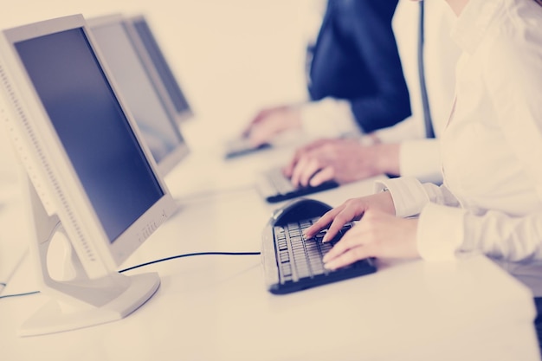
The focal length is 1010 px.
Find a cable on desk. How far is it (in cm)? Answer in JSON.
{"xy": [190, 255], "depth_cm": 177.0}
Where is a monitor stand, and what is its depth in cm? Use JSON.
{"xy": [75, 282], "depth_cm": 160.6}
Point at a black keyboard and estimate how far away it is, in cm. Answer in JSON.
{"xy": [303, 259], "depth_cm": 155.2}
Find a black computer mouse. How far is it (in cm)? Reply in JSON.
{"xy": [299, 210], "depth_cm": 173.5}
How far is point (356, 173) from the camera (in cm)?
202.0
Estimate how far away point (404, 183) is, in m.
1.738
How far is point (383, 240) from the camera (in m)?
1.509
